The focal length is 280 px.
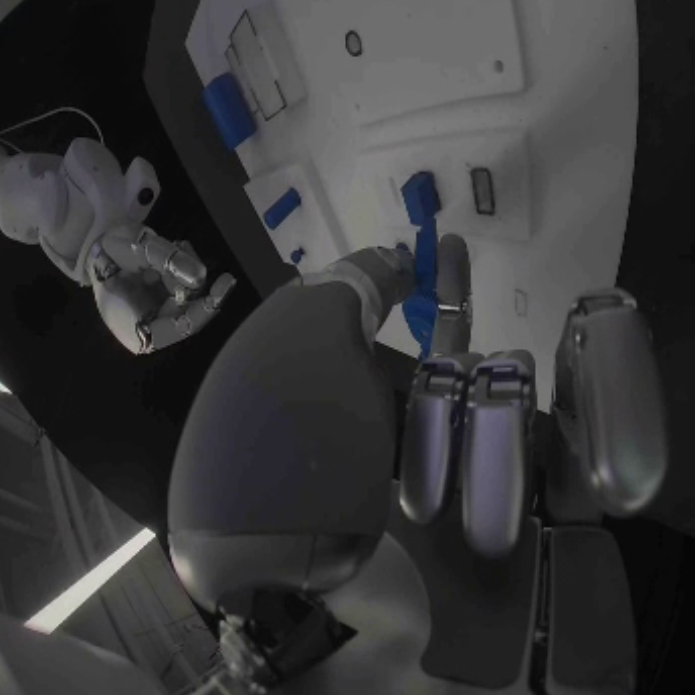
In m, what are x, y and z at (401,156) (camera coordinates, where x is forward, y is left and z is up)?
(0.150, -0.031, 0.095)

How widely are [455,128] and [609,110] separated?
0.080m

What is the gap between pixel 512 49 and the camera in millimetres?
71

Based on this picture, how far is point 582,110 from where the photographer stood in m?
0.069

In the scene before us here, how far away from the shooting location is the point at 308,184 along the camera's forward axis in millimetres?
232

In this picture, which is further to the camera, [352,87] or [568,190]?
[352,87]

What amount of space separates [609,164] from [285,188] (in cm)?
26.9

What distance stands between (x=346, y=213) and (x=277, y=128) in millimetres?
97

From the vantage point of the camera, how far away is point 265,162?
27.7cm

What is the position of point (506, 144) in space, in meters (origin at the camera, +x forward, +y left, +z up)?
(0.101, -0.074, 0.079)

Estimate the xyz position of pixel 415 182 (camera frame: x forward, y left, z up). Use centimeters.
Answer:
(14.2, -3.7, 7.6)

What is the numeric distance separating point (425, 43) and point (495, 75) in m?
0.037

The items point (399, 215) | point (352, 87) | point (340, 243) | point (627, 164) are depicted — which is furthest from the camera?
point (340, 243)

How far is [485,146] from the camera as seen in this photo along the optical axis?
0.109m

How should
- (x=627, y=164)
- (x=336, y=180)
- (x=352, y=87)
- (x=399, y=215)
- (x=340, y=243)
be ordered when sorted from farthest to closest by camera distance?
(x=340, y=243) → (x=336, y=180) → (x=399, y=215) → (x=352, y=87) → (x=627, y=164)

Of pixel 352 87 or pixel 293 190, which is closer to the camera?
pixel 352 87

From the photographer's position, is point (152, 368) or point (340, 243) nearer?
point (340, 243)

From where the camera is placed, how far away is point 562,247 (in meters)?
0.117

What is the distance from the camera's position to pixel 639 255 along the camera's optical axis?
8.5 cm

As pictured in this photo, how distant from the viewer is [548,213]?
0.112m

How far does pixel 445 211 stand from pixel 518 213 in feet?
0.156

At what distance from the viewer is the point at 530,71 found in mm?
76

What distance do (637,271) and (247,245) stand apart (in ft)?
1.956
